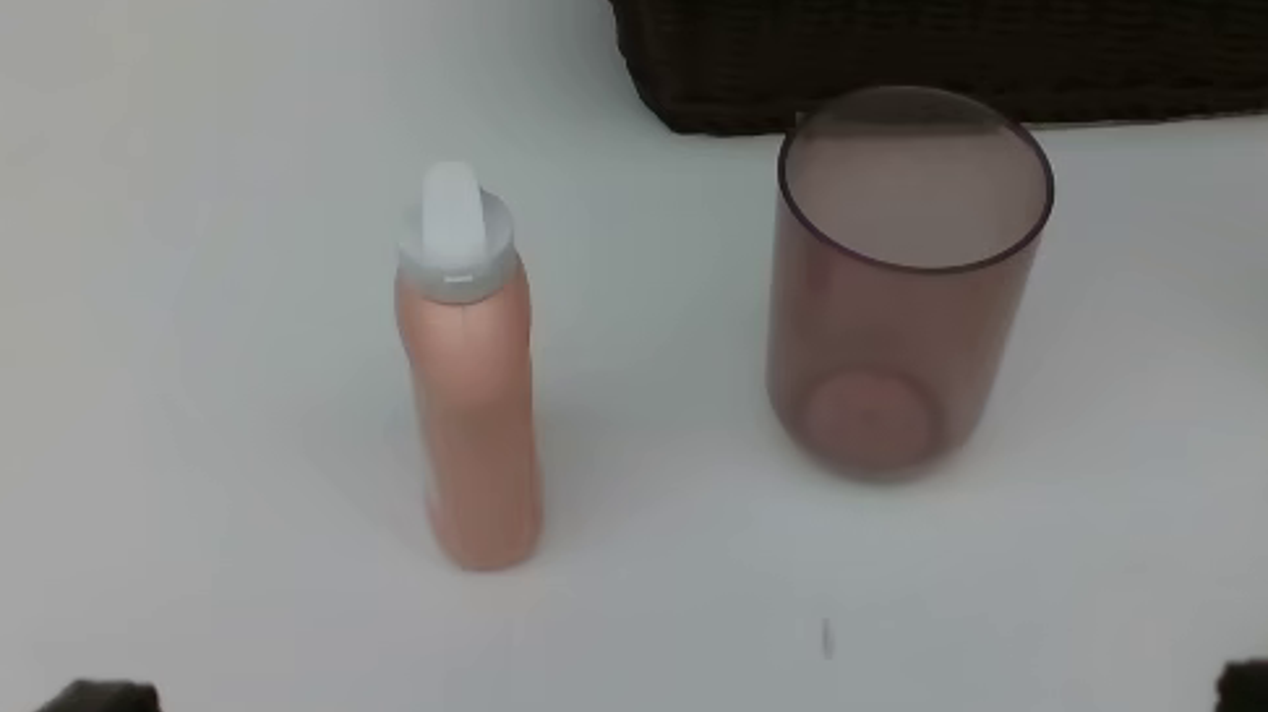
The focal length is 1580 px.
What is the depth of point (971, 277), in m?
0.38
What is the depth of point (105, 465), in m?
0.47
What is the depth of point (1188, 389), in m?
0.48
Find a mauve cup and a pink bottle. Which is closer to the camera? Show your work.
Mauve cup: at (917, 194), depth ≈ 43.9 cm
Pink bottle: at (463, 293), depth ≈ 37.3 cm
Depths: 37.3 < 43.9
Answer: pink bottle
